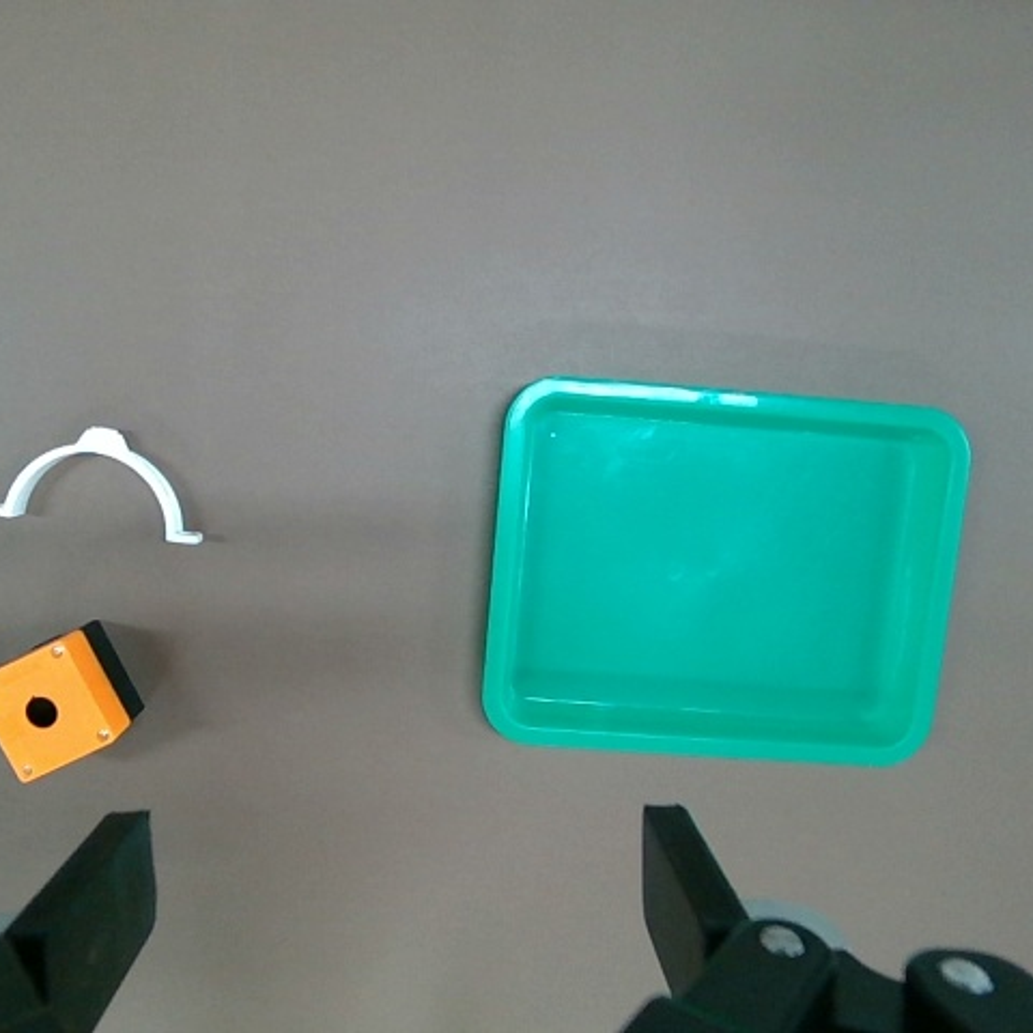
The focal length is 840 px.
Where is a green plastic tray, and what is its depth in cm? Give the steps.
Pixel: (722, 579)
Edge pixels: (495, 556), (950, 593)
Size in pixels = √((950 − 495)² + (593 − 556)²) = 457 px
True size ≈ 33.1 cm
Distance from the camera = focal length × true size / size in pixels = 840 × 33.1 / 457 = 60.8 cm
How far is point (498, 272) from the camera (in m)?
0.588
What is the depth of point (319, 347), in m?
0.592
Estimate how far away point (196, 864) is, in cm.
63.6
